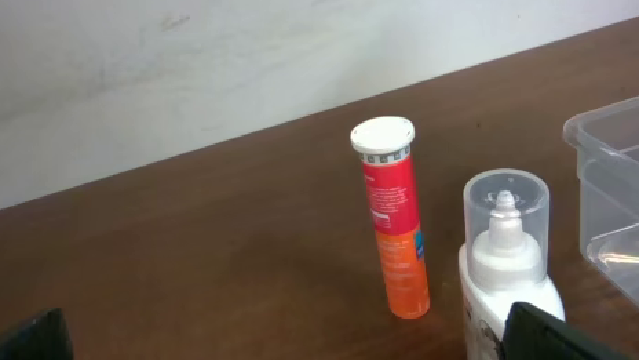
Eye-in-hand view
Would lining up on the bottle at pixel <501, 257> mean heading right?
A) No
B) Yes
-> B)
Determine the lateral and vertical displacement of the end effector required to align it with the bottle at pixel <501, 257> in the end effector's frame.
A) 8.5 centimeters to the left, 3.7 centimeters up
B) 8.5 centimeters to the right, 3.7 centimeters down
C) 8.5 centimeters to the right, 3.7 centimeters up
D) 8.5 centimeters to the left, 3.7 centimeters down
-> B)
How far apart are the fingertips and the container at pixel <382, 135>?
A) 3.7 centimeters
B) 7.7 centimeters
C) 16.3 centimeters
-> C)
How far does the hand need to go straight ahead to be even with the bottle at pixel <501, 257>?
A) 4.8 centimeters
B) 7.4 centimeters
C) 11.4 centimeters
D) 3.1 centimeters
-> B)
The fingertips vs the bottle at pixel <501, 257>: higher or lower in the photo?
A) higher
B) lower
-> B)
